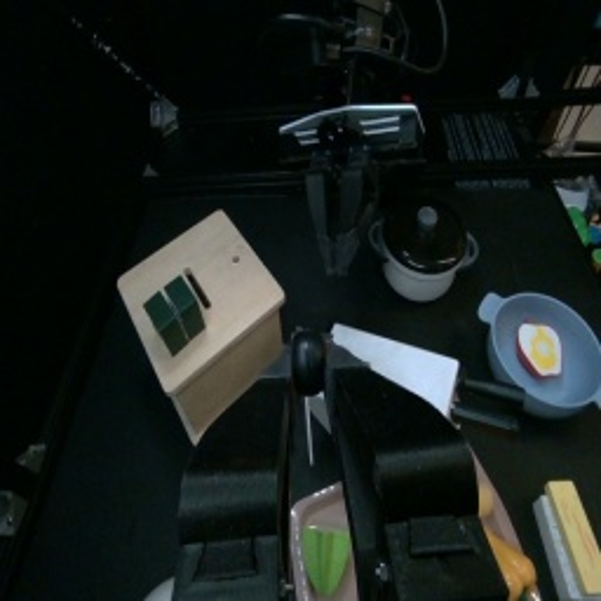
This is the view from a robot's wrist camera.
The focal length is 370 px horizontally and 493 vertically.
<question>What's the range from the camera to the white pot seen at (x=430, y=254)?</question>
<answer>48.7 centimeters or so.</answer>
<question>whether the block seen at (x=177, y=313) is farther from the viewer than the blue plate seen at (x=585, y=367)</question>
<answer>no</answer>
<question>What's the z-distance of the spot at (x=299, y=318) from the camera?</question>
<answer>It's 52.8 centimeters away.</answer>
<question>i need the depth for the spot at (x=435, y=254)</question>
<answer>About 48.6 centimeters from the camera.</answer>
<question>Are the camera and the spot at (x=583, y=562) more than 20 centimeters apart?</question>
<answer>yes</answer>
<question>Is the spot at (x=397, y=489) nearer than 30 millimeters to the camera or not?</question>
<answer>no</answer>
